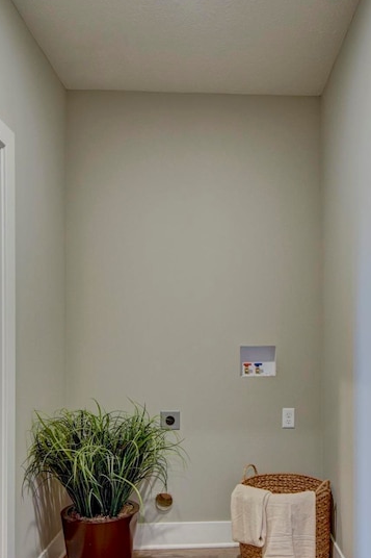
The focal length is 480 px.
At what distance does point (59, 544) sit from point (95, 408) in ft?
2.41

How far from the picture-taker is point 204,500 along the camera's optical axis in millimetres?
2573

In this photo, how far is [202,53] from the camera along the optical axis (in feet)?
8.08

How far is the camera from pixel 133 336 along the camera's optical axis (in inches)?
108

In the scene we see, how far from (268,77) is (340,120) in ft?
1.73

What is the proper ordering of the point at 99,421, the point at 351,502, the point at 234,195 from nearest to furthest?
the point at 351,502 < the point at 99,421 < the point at 234,195

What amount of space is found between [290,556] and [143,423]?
3.44 feet

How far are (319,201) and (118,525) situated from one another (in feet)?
6.59

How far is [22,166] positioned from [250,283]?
1.28 metres

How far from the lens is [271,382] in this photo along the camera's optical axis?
8.67 ft

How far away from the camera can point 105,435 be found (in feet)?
7.59

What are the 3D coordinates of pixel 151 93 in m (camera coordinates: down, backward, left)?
(-1.02, -2.88, 0.17)

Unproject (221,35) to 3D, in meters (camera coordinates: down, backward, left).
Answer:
(-1.08, -2.32, -0.18)

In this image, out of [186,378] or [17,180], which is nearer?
[17,180]

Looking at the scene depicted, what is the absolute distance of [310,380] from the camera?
2628 mm

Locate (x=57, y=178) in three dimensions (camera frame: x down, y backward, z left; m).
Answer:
(-0.51, -2.72, 0.66)

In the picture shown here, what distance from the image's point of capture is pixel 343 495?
208 centimetres

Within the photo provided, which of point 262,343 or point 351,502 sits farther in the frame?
point 262,343

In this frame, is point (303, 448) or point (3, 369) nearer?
point (3, 369)

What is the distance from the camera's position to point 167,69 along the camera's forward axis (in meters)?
2.62

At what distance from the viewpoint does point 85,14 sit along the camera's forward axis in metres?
2.25

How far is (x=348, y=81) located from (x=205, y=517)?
2.33 m

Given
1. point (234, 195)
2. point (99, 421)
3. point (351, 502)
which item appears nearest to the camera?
point (351, 502)
